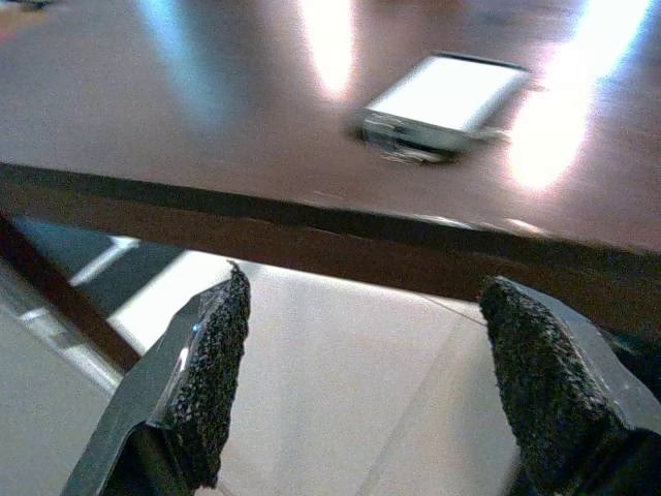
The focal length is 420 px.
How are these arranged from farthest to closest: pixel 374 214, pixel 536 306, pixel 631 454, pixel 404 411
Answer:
pixel 404 411 → pixel 374 214 → pixel 536 306 → pixel 631 454

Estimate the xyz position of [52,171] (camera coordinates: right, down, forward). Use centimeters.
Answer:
(-16.2, -4.3, 24.5)

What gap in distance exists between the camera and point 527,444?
0.086 m

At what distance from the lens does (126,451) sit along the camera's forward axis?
0.209 feet

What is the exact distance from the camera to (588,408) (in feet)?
0.226

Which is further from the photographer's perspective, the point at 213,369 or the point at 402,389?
the point at 402,389

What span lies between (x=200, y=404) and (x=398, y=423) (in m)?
0.802

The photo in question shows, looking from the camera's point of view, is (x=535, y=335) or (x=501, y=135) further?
(x=501, y=135)

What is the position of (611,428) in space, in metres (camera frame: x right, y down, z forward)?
(0.045, 0.029, 0.066)

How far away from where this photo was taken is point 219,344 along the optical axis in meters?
0.087

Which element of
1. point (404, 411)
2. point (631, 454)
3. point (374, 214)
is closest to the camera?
point (631, 454)

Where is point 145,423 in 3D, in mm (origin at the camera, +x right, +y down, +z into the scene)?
(-29, 28, 65)

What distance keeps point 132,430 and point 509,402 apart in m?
0.078

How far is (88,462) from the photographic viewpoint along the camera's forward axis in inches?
2.50

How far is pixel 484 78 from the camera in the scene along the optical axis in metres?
0.229

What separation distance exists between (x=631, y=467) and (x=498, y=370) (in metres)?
0.036

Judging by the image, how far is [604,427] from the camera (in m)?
0.067

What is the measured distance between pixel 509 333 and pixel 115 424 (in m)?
0.082

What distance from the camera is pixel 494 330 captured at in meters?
0.105

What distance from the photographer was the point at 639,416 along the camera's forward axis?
0.214 feet

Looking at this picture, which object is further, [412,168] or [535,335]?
[412,168]

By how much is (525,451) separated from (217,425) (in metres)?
0.064
